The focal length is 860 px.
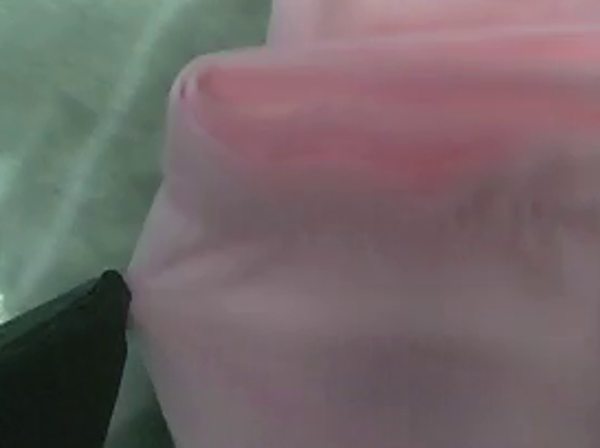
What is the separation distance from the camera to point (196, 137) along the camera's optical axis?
6.27 inches

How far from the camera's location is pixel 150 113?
0.16m

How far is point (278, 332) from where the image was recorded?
0.17m

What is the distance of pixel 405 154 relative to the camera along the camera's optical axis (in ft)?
0.54

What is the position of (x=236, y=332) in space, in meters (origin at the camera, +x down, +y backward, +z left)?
(0.021, -0.168, 0.012)

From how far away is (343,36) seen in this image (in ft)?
0.54

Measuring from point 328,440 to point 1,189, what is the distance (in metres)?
0.08

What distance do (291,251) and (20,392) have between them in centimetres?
6.4

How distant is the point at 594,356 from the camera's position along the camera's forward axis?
0.17 metres

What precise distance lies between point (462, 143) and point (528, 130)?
0.044ft

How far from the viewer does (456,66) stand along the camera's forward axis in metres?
0.16

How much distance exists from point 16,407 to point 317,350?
0.07 metres

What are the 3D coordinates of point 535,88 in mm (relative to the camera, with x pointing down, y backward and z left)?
(-26, -164, -46)

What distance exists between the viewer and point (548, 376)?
172 millimetres

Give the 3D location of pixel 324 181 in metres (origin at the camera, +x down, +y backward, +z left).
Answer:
(-0.008, -0.165, -0.005)

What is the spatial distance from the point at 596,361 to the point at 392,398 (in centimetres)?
4.3

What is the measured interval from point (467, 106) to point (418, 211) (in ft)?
0.07

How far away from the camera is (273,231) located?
0.545 feet
